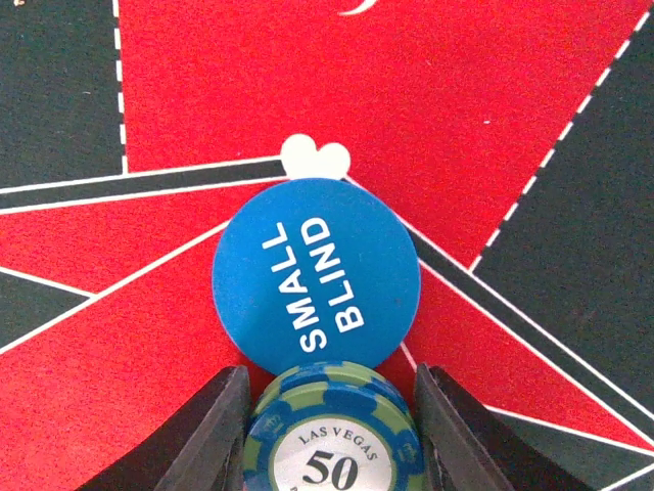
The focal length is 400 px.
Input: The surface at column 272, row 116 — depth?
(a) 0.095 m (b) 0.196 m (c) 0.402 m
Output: (a)
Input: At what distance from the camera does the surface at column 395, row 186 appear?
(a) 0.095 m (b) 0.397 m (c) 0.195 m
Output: (a)
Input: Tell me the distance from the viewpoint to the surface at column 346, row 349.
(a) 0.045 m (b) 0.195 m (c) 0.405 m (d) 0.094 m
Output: (d)
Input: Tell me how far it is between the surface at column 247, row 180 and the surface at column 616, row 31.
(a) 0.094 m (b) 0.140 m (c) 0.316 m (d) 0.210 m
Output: (a)
